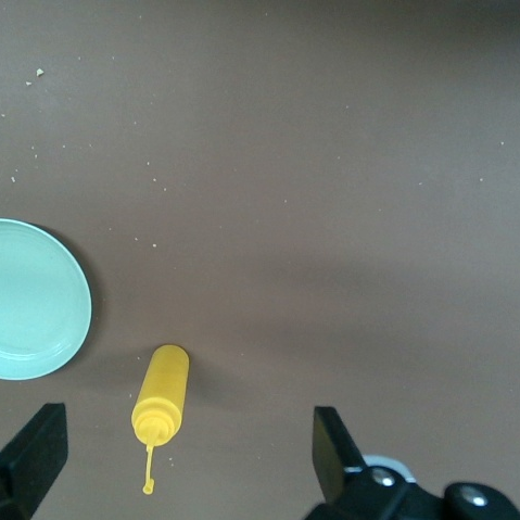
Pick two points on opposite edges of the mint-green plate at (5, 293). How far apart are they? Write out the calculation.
Real span ~ 19.6 cm
Edge pixels: (5, 219), (5, 378)
Apparent span = 378 - 219 = 159 px
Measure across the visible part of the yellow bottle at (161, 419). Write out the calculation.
Real span ~ 4.7 cm
Edge pixels: (133, 410), (179, 426)
Apparent span = sqrt((179 - 133)**2 + (426 - 410)**2) = 49 px
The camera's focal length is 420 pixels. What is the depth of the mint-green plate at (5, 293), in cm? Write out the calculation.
Distance = focal length * real span / apparent span = 420 * 19.6 / 159 = 51.8 cm
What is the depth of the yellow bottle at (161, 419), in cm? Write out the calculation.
Distance = focal length * real span / apparent span = 420 * 4.7 / 49 = 40.3 cm
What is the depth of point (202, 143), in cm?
48.0
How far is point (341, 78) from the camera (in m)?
0.47
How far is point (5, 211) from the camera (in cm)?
49.2
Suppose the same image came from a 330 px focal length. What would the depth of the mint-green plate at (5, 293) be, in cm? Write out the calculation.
Distance = focal length * real span / apparent span = 330 * 19.6 / 159 = 40.7 cm
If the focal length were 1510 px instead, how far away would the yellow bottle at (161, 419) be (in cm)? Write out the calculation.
Distance = focal length * real span / apparent span = 1510 * 4.7 / 49 = 144.8 cm
